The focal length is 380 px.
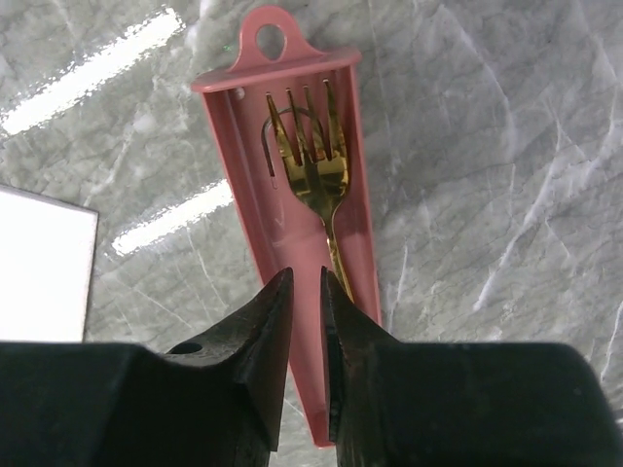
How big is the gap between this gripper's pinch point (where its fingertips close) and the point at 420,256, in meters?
0.059

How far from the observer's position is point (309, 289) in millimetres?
181

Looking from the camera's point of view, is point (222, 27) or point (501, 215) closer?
point (222, 27)

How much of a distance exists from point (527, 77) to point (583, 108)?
0.028 meters

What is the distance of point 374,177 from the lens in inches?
6.10

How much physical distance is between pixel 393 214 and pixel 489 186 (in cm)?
4.1

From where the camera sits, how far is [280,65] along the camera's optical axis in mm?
112

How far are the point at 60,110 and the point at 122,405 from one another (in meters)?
0.141

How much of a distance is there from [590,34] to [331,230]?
11.3 centimetres

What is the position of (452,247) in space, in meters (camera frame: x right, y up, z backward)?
(0.061, -0.007, -0.175)

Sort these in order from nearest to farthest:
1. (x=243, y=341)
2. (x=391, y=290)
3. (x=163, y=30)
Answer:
(x=243, y=341)
(x=163, y=30)
(x=391, y=290)

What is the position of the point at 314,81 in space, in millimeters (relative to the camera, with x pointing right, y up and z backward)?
(-1, 51, -129)

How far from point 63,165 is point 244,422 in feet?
0.434

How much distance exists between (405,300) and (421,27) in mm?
121

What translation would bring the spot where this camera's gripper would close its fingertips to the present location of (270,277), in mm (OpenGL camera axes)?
(-16, -2, -17)

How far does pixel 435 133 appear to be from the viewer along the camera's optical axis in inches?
5.76

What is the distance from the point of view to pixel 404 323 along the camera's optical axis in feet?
0.654

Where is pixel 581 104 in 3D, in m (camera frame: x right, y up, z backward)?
(0.099, 0.048, -0.143)

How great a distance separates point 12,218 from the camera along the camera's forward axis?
0.513 ft

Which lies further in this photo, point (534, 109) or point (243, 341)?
point (534, 109)

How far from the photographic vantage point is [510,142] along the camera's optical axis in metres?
0.150

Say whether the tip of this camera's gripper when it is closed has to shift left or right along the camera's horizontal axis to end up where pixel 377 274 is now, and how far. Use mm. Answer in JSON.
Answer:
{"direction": "right", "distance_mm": 33}

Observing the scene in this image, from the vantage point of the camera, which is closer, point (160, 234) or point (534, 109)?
point (534, 109)

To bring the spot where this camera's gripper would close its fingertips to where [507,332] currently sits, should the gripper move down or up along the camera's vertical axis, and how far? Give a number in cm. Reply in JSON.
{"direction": "down", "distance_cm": 3.7}

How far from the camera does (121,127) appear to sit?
0.458 feet

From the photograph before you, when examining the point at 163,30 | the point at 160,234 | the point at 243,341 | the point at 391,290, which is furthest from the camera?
the point at 391,290

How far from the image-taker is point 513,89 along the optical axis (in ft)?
0.456
